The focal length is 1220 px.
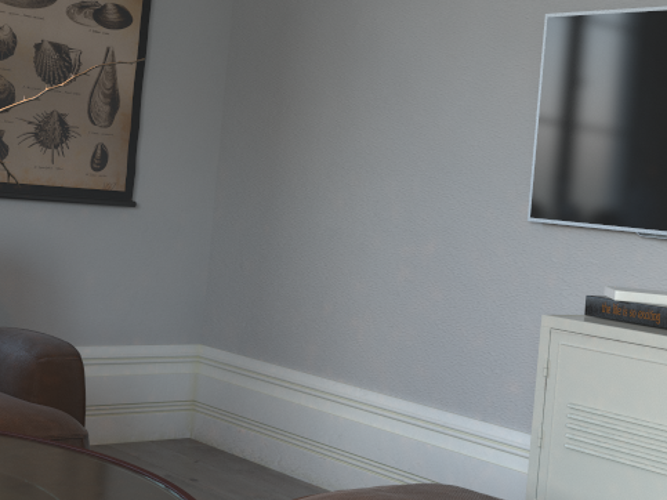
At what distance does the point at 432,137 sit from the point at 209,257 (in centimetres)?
125

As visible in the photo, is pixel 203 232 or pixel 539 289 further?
pixel 203 232

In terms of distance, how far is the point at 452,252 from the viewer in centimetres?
387

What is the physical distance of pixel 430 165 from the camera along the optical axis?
3945 millimetres

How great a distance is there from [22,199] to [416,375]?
1.47 metres

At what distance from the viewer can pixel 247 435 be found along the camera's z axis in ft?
14.8

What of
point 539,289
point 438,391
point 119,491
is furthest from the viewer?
point 438,391

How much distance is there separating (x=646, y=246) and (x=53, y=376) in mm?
1602

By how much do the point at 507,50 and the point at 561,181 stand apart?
18.8 inches

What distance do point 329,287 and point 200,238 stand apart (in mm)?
726

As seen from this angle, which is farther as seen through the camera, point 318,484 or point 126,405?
point 126,405

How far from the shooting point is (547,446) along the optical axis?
9.61 feet

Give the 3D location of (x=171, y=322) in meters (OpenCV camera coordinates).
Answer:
(-0.62, 0.28, 4.72)

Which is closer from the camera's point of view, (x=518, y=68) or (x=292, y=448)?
(x=518, y=68)

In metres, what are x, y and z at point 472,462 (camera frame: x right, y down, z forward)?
(0.41, 0.63, 3.72)

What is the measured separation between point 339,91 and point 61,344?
1545mm

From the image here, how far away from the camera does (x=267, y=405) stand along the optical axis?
4.44 meters

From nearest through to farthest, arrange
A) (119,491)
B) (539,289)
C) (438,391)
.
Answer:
(119,491), (539,289), (438,391)

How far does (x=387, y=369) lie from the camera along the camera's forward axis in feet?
13.3

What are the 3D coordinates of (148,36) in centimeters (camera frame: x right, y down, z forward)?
(-69, -80, 452)

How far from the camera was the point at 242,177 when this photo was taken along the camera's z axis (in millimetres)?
4670

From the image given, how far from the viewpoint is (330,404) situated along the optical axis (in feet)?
13.9

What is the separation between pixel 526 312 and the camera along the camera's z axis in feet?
12.0
